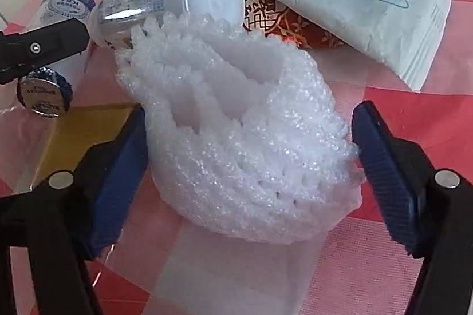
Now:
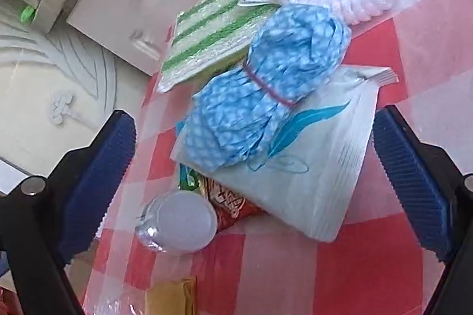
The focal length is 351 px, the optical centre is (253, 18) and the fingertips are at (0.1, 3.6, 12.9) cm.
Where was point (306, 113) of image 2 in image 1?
out of view
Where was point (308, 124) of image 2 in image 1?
out of view
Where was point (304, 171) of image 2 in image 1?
[404, 7]
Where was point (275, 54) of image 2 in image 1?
out of view
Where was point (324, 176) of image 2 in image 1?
[422, 21]
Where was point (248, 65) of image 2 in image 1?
out of view
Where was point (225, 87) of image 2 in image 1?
out of view
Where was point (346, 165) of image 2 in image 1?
[435, 24]
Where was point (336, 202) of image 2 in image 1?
[426, 52]
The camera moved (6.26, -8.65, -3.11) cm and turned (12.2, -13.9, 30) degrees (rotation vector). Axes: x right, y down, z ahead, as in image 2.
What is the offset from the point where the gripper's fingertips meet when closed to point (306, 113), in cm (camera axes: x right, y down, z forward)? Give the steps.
Same point in image 1: out of view, so can't triangulate
Depth: about 16.7 cm
Right of the camera: about 2.6 cm
Down from the camera: about 4.7 cm
From the fingertips = (right, down, depth) - fingertips = (2.6, 4.7, 16.7) - (0.1, 3.6, 12.9) = (2.5, 1.1, 3.8) cm
Would closing now pinch that exact spot? no
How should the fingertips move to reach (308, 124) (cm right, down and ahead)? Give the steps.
Same point in image 1: out of view, so can't triangulate
Depth: about 16.2 cm
Right of the camera: about 2.7 cm
Down from the camera: about 5.1 cm
From the fingertips = (right, down, depth) - fingertips = (2.7, 5.1, 16.2) - (0.1, 3.6, 12.9) = (2.6, 1.5, 3.3) cm
Would closing now pinch that exact spot? no
